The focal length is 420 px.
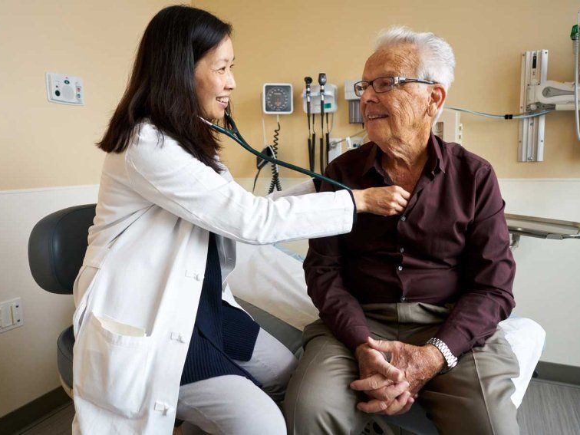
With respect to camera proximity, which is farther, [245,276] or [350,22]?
[350,22]

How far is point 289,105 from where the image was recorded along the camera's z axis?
92.4 inches

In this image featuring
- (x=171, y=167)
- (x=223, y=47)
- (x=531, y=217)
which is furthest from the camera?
(x=531, y=217)

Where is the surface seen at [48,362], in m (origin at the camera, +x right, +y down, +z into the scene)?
(-1.04, 0.63, 1.86)

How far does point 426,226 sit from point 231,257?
54 cm

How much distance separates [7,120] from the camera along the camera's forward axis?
163 cm

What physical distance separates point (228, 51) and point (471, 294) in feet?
2.97

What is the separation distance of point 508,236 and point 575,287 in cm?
103

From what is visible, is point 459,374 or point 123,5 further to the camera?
point 123,5

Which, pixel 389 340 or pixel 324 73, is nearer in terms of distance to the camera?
pixel 389 340

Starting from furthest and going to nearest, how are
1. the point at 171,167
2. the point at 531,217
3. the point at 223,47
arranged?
1. the point at 531,217
2. the point at 223,47
3. the point at 171,167

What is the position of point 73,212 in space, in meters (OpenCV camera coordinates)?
(-0.67, -0.02, 1.32)

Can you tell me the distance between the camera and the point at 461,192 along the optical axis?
116cm

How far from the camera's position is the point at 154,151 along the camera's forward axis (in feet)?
3.11

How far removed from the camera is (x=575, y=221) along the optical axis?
5.96 feet

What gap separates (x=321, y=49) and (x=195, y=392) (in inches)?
74.7

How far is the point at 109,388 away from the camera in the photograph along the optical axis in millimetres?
895

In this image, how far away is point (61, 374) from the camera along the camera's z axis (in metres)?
1.16

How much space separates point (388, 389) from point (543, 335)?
67 centimetres

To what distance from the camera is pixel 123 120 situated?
1.02 metres

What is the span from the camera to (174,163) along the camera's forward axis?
3.11 feet

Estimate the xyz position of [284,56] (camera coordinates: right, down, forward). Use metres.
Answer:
(-0.03, -0.91, 2.40)

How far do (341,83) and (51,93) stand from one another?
1367 mm
